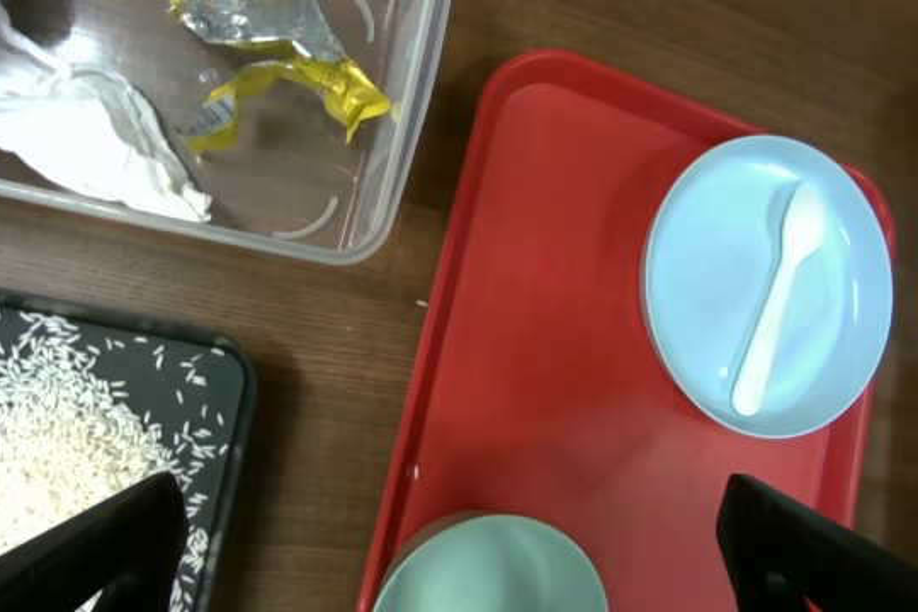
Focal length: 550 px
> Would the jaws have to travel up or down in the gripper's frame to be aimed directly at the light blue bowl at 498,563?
down
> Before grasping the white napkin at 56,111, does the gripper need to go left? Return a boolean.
true
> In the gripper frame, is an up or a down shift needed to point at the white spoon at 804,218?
down
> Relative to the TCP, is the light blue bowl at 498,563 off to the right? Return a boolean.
true
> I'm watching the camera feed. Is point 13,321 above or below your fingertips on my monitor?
above
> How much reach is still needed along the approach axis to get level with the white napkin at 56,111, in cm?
18.0 centimetres
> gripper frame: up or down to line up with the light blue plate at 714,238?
down
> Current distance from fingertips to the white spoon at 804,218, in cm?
35.8 centimetres
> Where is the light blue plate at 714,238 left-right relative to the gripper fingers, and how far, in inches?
right 6.4 inches
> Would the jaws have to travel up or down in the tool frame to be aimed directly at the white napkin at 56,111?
up
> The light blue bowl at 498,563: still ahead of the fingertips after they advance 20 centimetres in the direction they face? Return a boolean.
false
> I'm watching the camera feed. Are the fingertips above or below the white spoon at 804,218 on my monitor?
below
